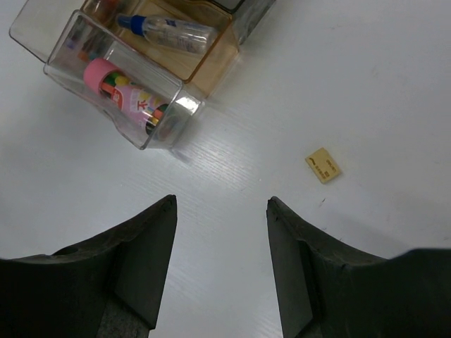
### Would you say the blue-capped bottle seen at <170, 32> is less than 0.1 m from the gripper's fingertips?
No

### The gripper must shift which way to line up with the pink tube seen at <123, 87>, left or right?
Left

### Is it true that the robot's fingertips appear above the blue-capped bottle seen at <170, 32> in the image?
No

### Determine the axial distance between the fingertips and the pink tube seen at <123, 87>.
Approx. 0.183 m

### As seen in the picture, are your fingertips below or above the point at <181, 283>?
Above

